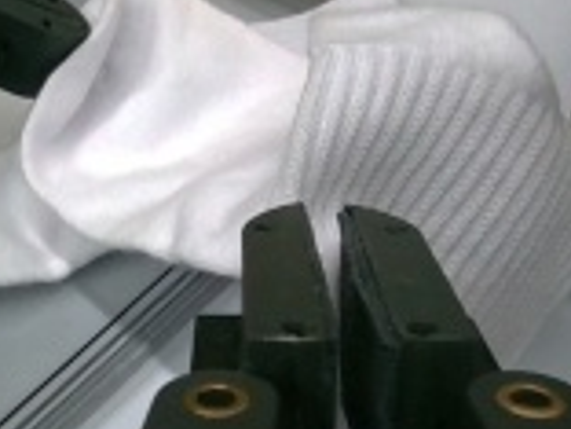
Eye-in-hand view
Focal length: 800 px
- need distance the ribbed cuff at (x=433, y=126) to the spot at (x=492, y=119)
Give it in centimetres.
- 0.9 cm
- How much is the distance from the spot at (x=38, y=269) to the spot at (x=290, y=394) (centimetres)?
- 13.2 cm
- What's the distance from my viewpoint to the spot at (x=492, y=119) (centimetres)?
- 12.8 cm
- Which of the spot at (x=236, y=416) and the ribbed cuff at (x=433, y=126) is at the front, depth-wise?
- the spot at (x=236, y=416)
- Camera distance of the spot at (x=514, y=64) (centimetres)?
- 12.9 cm
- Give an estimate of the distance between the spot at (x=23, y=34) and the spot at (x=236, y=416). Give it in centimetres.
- 15.1 cm
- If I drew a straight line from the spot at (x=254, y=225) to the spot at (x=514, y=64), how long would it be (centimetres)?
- 5.3 cm
